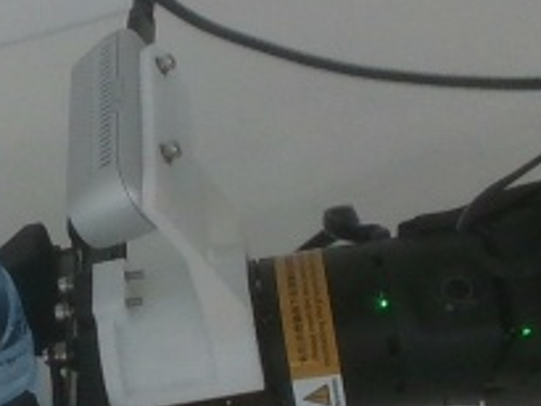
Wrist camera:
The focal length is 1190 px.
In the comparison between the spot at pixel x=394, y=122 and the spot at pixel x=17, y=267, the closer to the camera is the spot at pixel x=17, y=267.
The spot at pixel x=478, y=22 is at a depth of 77.7 centimetres.
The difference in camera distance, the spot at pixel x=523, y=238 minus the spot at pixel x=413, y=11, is -42.3 centimetres.
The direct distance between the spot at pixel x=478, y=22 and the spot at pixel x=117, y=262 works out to 49.3 centimetres.
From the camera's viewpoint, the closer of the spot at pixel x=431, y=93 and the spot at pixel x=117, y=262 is the spot at pixel x=117, y=262.
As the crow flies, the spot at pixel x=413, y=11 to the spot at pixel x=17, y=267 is 47.2 centimetres.
